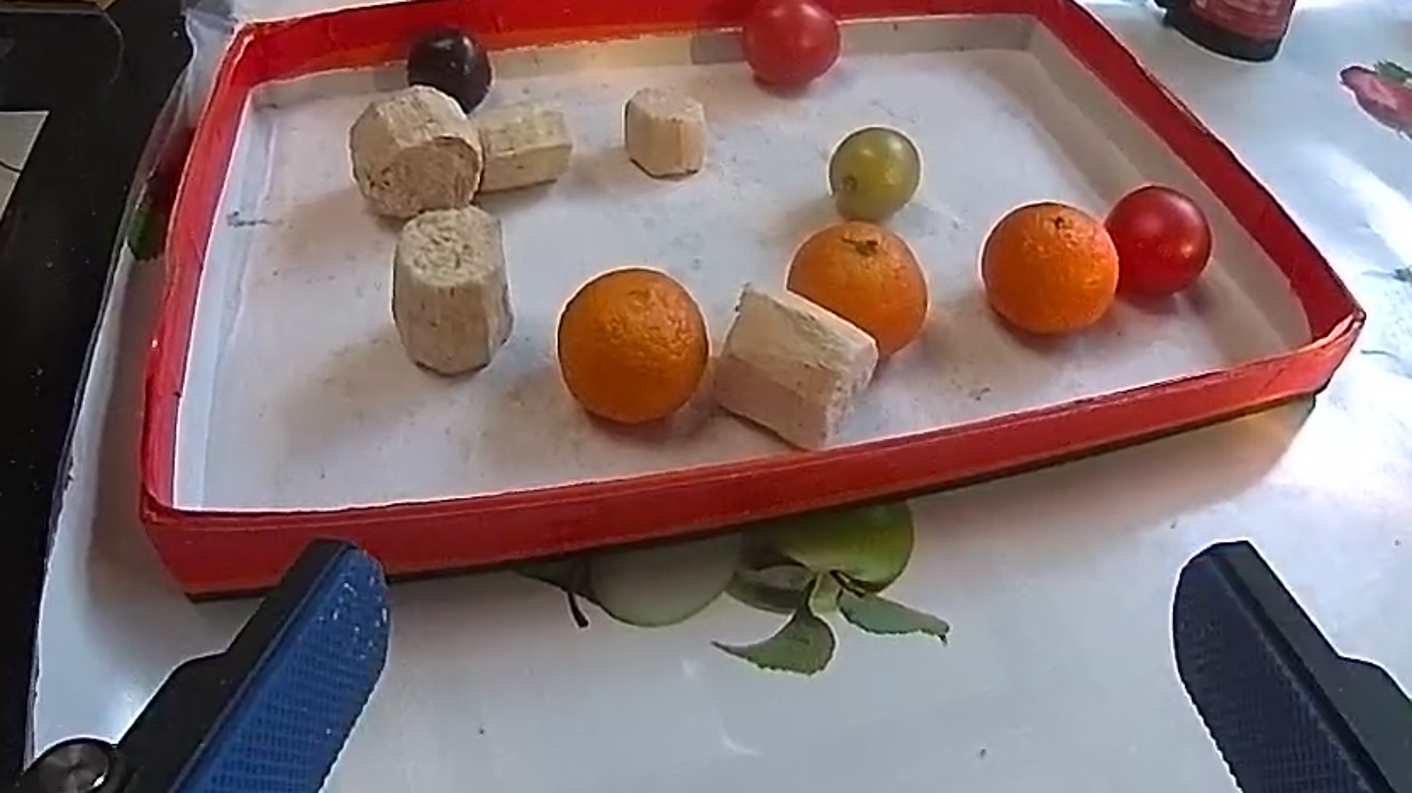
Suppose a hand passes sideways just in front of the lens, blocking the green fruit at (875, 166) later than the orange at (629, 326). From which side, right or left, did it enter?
left
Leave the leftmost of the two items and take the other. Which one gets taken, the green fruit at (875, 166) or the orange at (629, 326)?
the green fruit
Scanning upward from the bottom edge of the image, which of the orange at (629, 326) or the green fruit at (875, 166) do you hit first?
the orange
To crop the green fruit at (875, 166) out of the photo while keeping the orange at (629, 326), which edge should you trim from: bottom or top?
top
